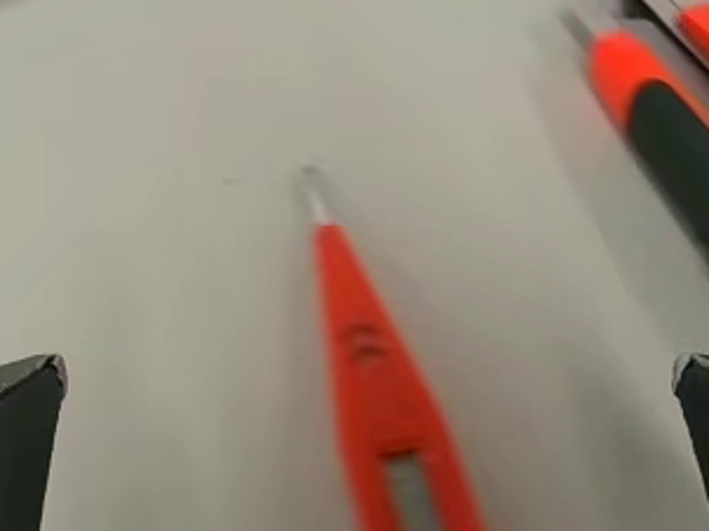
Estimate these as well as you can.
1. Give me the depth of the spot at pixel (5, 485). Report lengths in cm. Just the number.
8.1
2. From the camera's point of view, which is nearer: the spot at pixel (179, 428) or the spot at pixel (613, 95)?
spot at pixel (179, 428)
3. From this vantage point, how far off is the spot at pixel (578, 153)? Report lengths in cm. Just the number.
19.3
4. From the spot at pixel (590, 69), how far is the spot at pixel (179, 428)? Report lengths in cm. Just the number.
11.7
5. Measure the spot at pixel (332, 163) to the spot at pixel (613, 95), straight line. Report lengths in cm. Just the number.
5.8
